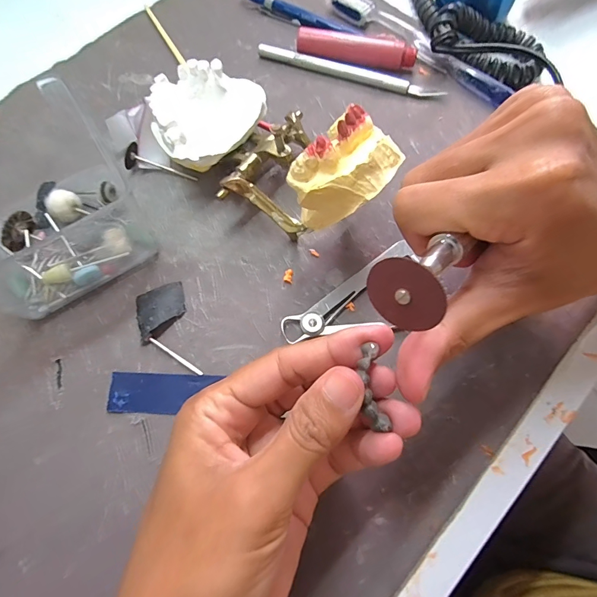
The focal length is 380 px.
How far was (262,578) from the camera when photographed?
0.117 meters

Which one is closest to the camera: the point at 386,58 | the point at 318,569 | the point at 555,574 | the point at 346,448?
the point at 346,448

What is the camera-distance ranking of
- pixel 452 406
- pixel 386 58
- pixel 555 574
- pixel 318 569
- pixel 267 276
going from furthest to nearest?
pixel 555 574 → pixel 386 58 → pixel 267 276 → pixel 452 406 → pixel 318 569

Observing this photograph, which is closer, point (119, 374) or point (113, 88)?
point (119, 374)

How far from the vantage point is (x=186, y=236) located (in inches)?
9.30

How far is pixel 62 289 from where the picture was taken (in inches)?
8.39

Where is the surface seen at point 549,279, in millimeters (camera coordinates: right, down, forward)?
(94, -7, 141)

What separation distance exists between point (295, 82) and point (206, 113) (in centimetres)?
8.9

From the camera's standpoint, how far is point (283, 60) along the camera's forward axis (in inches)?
11.14

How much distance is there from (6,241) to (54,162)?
6.6 centimetres

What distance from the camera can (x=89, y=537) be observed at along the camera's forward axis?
0.181 m

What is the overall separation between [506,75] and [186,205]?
241 millimetres

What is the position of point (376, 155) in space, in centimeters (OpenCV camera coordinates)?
(3.4, -6.2, 16.4)

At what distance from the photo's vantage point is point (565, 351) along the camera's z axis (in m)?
0.211

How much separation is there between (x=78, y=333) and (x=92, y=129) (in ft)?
0.477

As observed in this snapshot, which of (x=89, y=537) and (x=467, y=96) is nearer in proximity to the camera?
(x=89, y=537)

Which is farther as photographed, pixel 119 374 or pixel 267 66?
pixel 267 66

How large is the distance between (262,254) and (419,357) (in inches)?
4.92

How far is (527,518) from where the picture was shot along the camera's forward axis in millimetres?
373

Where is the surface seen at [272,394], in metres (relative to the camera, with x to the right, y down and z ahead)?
(-0.011, 0.039, 0.152)

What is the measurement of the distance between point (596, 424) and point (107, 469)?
47.34 inches

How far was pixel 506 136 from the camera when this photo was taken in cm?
13.2

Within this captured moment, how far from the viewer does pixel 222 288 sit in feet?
0.735
